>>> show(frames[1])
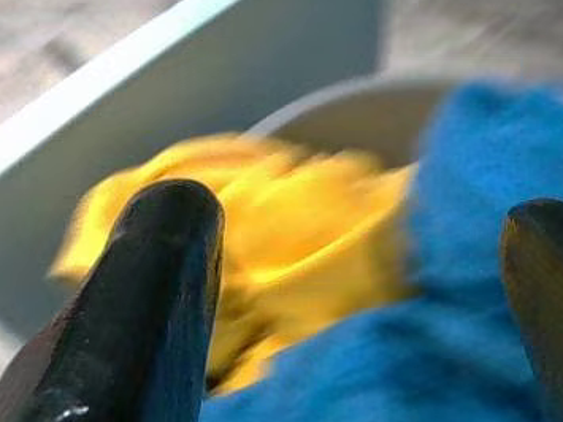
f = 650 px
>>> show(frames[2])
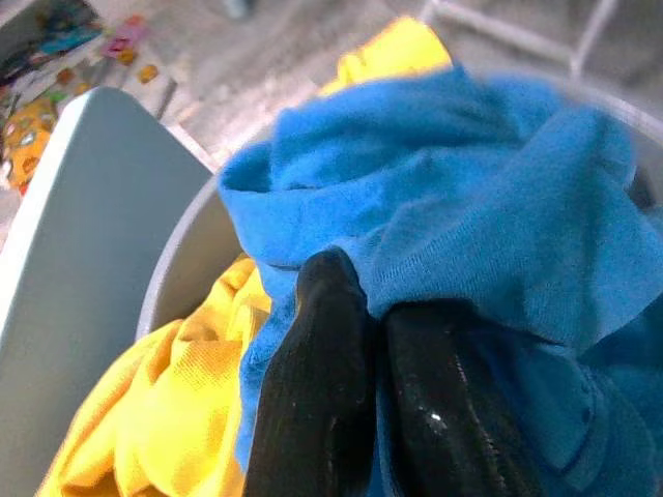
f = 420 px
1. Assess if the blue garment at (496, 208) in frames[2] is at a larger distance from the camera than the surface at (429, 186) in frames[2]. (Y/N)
N
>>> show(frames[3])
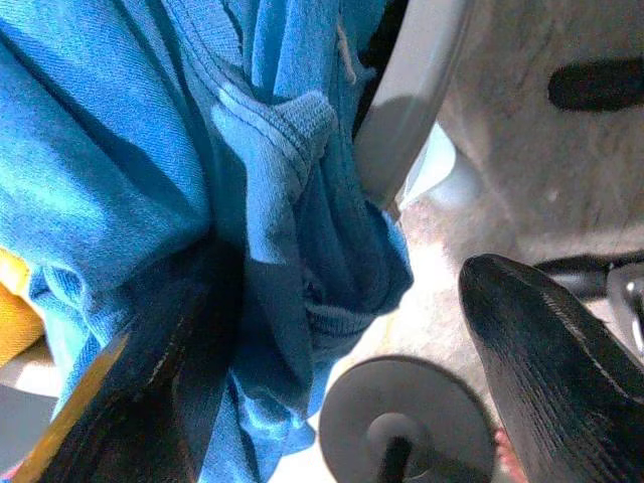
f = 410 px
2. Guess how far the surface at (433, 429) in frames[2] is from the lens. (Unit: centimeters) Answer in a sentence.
Its depth is about 5.7 cm.
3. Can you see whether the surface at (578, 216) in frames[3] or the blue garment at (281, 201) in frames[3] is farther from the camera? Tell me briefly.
the surface at (578, 216) in frames[3]
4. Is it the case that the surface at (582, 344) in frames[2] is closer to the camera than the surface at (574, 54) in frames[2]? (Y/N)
Y
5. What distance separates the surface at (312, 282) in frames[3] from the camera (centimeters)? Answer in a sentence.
Its depth is about 9.4 cm.
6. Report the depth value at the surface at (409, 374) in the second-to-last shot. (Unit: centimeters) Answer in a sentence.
The camera is 6.3 cm from the surface at (409, 374) in the second-to-last shot.
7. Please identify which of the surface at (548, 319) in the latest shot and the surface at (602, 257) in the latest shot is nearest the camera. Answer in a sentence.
The surface at (548, 319) in the latest shot is nearer the lens.
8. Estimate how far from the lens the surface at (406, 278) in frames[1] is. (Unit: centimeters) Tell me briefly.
Looks like 27.4 cm.
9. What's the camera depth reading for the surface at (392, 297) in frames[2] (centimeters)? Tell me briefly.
7.2 cm or so.
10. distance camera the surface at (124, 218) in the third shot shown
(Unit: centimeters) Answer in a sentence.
The camera is 7.8 cm from the surface at (124, 218) in the third shot shown.
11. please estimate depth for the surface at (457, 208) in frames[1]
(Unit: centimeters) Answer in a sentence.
The camera is 26.6 cm from the surface at (457, 208) in frames[1].
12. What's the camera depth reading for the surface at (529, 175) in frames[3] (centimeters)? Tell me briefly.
Depth: 62.3 cm.
